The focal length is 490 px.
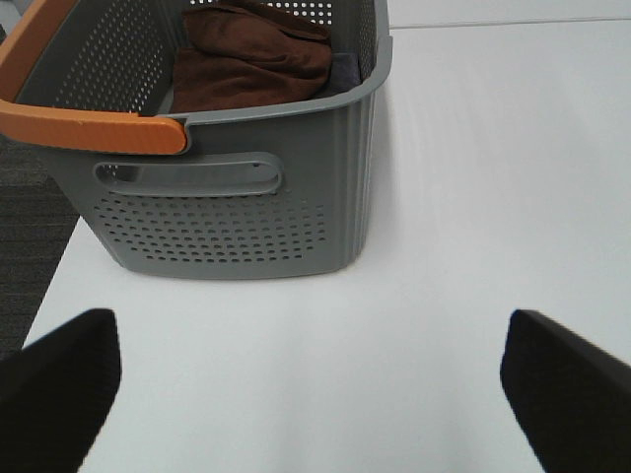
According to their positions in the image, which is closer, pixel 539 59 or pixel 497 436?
pixel 497 436

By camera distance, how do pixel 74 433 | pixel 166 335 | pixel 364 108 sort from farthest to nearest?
1. pixel 166 335
2. pixel 364 108
3. pixel 74 433

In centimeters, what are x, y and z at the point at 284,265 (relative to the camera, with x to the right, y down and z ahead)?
(-2.3, 4.0, 37.9)

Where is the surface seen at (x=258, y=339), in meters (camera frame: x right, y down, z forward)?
(-0.042, 0.095, 0.370)

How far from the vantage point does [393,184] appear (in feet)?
1.501

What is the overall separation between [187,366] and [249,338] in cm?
4.9

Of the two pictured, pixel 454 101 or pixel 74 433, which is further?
pixel 454 101

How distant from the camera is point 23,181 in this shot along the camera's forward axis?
1.501 m

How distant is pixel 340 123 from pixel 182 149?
0.282 ft

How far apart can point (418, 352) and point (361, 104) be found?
191 millimetres

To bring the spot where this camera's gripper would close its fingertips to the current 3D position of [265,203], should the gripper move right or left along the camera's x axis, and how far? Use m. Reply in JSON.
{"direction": "left", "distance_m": 0.031}

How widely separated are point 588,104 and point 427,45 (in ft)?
0.633

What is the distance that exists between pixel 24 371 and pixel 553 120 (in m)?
0.515

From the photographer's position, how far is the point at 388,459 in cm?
31.2

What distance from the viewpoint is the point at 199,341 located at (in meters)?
0.373

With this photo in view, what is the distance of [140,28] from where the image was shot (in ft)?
1.596

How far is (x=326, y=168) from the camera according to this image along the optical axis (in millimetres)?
287

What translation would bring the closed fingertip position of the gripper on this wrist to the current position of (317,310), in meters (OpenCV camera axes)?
(0.003, 0.043, 0.260)

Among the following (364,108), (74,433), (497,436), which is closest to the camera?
(74,433)

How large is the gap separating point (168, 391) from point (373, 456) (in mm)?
150

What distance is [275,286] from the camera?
0.397 m

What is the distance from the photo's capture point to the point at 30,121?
0.259 m

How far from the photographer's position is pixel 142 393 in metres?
0.352

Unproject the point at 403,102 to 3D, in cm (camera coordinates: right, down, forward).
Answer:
(9.8, -12.2, 52.9)

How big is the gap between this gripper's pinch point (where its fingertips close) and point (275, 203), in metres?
0.198

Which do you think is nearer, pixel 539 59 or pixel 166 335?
pixel 166 335

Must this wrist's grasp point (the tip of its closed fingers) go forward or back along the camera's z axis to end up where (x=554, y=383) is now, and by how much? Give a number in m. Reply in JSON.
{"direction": "back", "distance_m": 0.021}
